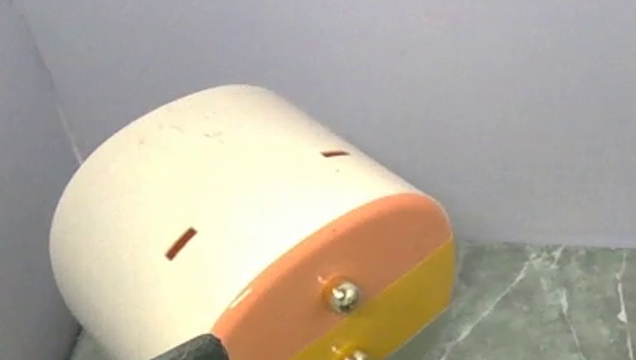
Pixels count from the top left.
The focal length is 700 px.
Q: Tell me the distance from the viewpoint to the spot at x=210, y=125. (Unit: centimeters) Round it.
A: 49
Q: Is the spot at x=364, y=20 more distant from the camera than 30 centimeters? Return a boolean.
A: True
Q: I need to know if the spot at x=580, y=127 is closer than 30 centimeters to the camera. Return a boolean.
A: False
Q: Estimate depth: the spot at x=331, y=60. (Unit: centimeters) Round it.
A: 62
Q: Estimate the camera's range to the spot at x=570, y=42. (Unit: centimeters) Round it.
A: 56
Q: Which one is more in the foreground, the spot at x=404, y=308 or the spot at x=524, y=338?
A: spot at x=404, y=308
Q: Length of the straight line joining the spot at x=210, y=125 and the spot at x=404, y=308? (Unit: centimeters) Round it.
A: 18
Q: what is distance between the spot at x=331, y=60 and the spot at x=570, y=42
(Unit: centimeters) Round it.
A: 20
